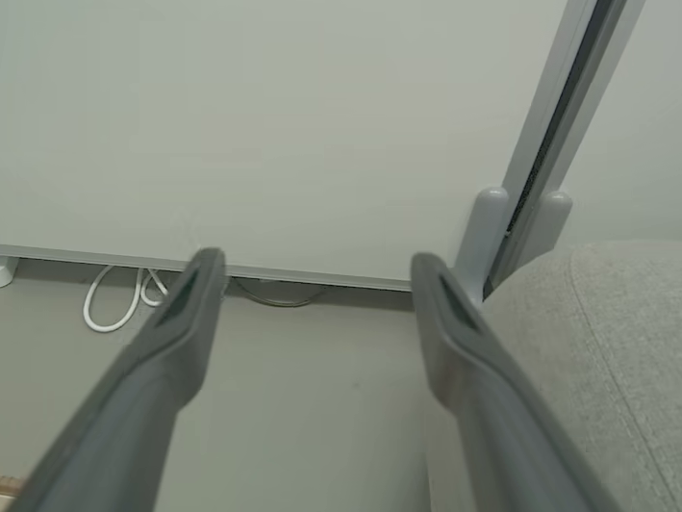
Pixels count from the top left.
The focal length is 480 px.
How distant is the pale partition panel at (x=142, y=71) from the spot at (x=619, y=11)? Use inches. about 19.2 in
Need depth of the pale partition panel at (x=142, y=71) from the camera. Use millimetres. about 482 mm
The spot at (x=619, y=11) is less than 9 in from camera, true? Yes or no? no
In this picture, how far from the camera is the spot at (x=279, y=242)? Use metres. about 0.625 m
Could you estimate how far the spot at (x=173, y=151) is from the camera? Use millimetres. about 540 mm
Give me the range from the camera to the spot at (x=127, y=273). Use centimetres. about 72.4 cm
